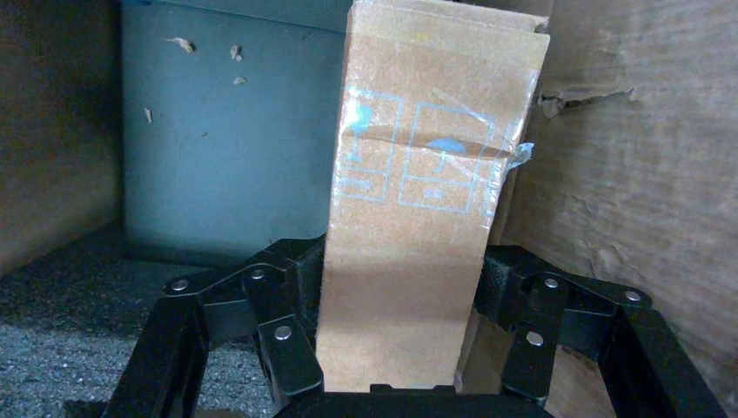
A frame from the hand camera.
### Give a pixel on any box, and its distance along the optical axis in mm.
(419, 218), 121 mm

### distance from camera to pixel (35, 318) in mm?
192

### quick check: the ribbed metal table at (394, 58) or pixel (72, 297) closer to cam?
Can't see any ribbed metal table

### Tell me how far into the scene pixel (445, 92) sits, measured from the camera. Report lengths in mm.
112

